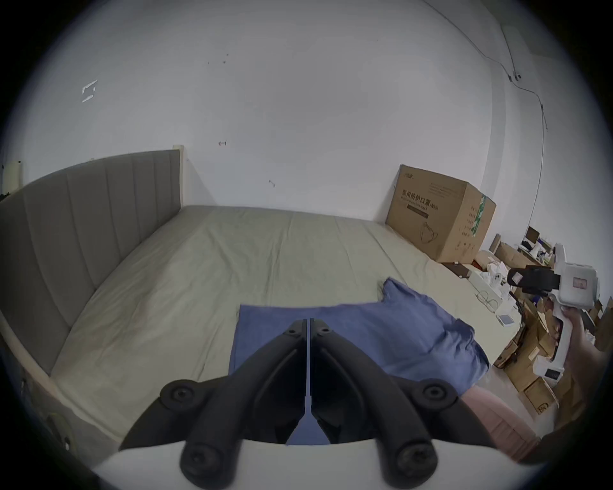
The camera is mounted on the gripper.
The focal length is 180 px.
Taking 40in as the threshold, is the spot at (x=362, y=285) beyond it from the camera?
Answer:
no
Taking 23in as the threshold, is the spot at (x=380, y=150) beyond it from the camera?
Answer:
yes
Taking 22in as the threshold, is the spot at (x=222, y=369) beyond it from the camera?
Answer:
no
